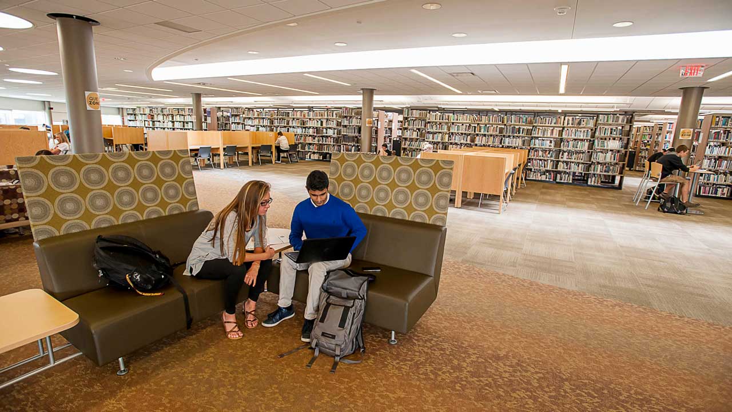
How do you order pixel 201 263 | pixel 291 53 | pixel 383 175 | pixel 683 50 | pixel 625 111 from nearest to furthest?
pixel 201 263 < pixel 383 175 < pixel 683 50 < pixel 291 53 < pixel 625 111

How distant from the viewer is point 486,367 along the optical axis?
2.32m

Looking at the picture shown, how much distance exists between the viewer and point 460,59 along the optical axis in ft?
22.3

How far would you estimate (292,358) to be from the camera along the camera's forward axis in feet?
7.62

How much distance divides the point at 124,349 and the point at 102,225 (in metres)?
0.94

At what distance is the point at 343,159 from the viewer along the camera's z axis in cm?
331

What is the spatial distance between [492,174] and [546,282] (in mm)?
3338

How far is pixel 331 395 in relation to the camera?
2012 millimetres

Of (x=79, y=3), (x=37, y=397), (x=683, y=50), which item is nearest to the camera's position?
(x=37, y=397)

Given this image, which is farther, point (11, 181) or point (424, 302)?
point (11, 181)

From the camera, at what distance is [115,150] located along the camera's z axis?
13406mm

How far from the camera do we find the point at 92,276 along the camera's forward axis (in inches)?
90.0

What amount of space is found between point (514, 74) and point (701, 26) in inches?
132

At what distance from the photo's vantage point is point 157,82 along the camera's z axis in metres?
11.8

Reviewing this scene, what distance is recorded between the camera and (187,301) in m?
2.31

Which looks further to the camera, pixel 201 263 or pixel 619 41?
pixel 619 41

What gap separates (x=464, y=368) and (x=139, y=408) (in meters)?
1.79

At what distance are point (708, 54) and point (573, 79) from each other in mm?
2655

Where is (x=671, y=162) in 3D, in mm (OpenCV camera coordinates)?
(6202, -878, 7586)

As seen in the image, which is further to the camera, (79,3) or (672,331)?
(79,3)

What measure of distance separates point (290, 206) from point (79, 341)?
4684 millimetres

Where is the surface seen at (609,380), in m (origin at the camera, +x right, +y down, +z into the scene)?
(1.47, 1.05, 2.25)

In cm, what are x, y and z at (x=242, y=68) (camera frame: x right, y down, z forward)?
(-310, -346, 938)
